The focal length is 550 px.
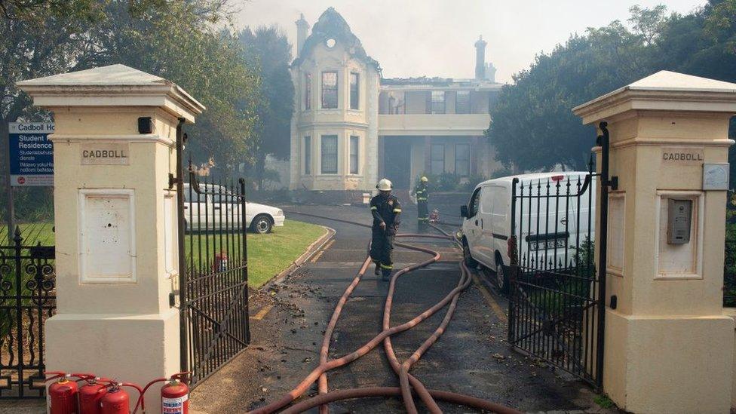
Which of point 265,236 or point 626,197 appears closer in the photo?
point 626,197

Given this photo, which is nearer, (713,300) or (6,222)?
(713,300)

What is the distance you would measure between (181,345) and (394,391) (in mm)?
1898

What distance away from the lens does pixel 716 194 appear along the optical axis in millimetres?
4742

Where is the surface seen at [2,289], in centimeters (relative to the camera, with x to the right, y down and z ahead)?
(-340, 76, 514)

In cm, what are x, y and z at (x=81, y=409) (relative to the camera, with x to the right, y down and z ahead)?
(-214, 151, 412)

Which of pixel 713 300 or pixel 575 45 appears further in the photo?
pixel 575 45

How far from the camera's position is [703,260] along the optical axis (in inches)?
187

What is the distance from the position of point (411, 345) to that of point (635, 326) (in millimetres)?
2756

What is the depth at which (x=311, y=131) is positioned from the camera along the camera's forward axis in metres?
34.9

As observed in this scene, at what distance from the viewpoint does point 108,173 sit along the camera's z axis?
4.45 m

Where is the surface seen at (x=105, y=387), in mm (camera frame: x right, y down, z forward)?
(-1980, 1364, 4160)

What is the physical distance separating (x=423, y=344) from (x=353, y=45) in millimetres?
30439

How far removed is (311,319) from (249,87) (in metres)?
20.9

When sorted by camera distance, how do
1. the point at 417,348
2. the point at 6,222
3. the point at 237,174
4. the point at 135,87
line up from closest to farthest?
the point at 135,87
the point at 417,348
the point at 6,222
the point at 237,174

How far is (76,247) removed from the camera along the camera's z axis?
4461 mm

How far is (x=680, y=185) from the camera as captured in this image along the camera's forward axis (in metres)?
4.71

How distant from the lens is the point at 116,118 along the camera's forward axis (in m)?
4.45

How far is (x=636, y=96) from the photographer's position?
4531 mm

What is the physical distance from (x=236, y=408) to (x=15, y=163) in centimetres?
532

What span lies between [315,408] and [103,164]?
269cm

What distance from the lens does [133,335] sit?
14.6 feet

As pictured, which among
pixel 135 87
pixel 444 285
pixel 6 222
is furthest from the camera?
pixel 6 222
